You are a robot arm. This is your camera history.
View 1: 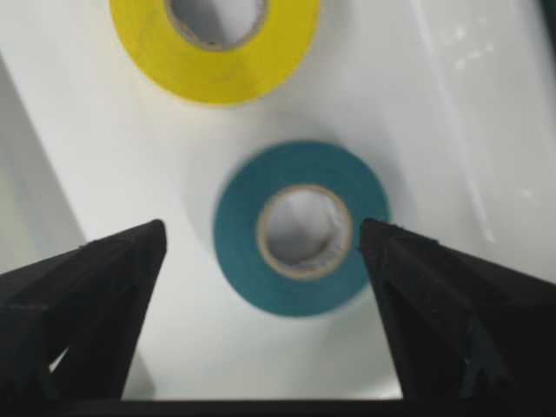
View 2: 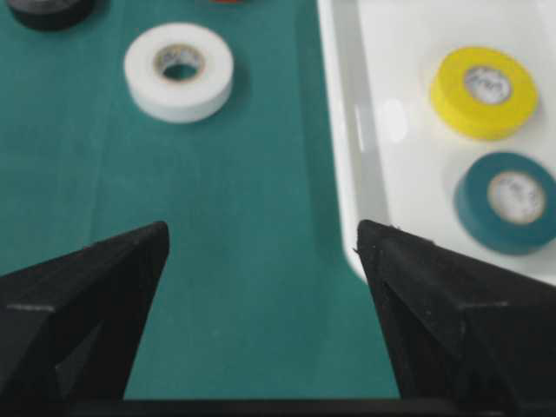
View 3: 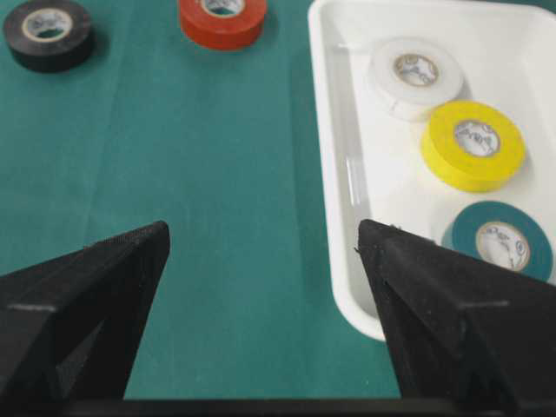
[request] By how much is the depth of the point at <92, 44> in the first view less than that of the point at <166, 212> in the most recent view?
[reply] 0.164m
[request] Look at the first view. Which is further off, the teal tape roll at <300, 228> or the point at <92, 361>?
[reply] The teal tape roll at <300, 228>
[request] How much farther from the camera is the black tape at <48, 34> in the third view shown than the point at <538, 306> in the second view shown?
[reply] 0.339m
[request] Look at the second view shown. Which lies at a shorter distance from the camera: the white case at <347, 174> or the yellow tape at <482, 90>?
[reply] The white case
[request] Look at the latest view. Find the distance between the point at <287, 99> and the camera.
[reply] 0.439m
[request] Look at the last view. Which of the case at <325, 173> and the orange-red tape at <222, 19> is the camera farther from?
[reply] The orange-red tape
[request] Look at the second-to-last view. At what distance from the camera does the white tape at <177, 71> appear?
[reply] 0.411m
